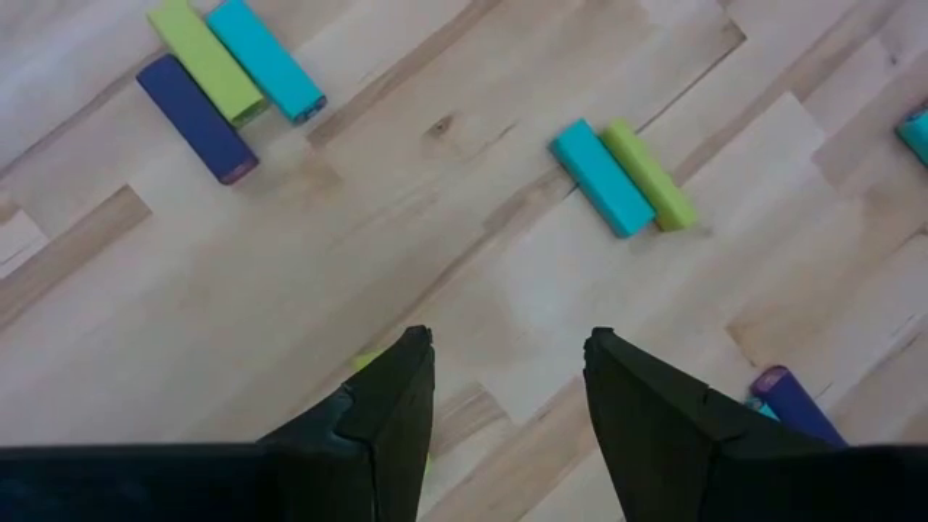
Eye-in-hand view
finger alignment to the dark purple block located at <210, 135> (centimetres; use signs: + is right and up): -15.7, 3.4
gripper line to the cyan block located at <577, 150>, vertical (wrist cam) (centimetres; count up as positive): 2.4
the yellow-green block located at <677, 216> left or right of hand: right
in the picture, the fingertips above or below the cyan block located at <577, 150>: below
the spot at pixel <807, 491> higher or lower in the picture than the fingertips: lower
